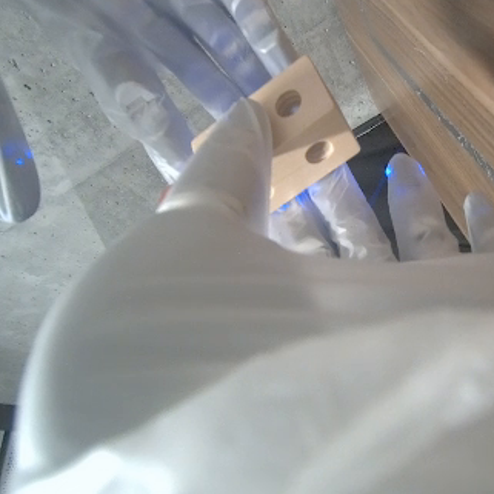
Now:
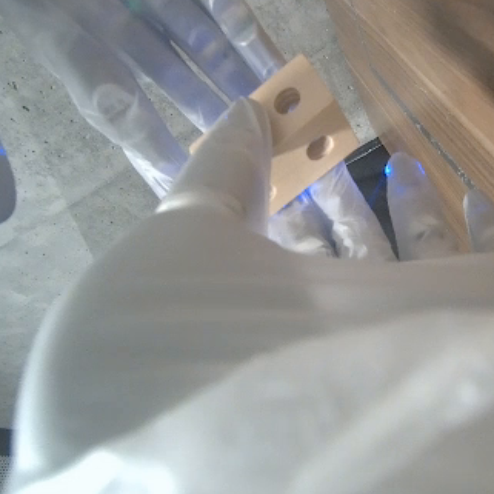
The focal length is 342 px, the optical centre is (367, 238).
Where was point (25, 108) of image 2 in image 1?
[26, 87]
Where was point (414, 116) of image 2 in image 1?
[415, 83]
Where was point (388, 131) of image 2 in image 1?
[391, 106]
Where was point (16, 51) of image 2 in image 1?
[14, 27]
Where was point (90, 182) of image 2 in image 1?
[93, 162]
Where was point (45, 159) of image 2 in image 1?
[49, 138]
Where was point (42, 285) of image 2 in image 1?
[52, 266]
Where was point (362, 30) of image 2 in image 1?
out of view
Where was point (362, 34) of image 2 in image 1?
[361, 0]
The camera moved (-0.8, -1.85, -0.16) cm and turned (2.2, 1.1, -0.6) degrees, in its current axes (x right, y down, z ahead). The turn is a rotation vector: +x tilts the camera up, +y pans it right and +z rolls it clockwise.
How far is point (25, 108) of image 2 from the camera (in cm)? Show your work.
Same point in image 1: (26, 87)
Lens distortion: small, but non-square pixels can throw off triangulation
Depth by eye ≈ 60.2 cm
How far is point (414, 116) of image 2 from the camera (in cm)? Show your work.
Same point in image 1: (415, 83)
Lens distortion: small, but non-square pixels can throw off triangulation
Depth by eye ≈ 42.9 cm
